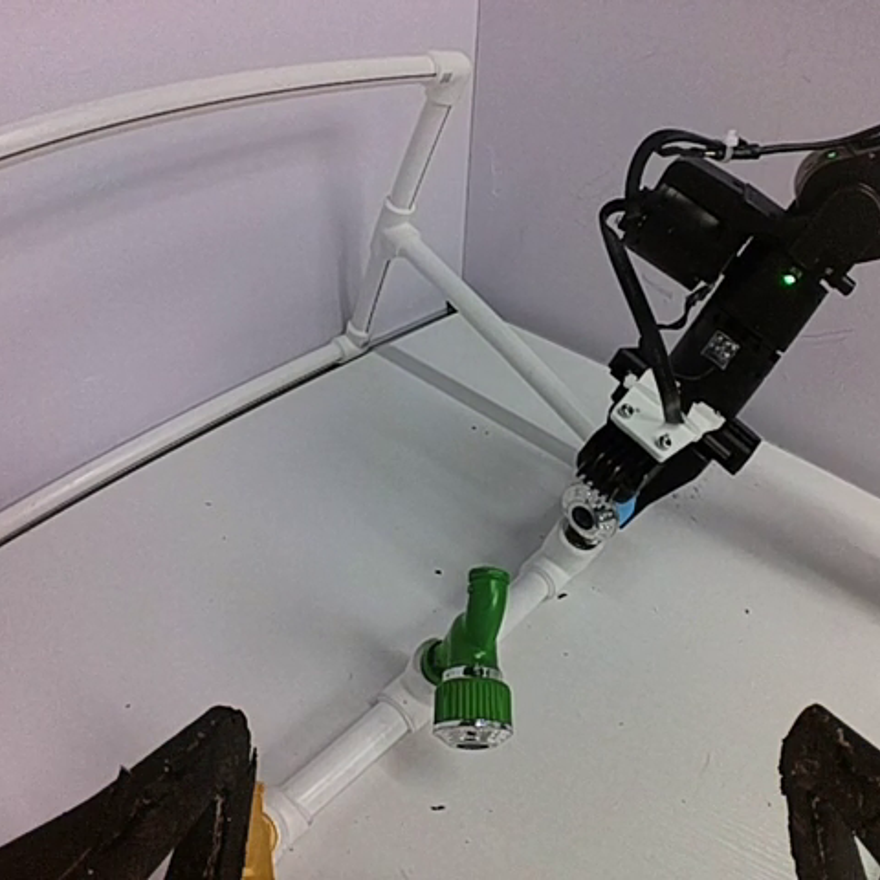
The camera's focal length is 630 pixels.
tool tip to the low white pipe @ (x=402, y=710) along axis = 17.9 cm
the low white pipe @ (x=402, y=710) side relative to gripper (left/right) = Left
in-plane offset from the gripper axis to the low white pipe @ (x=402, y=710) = Left by 7.4 cm; down by 21.7 cm
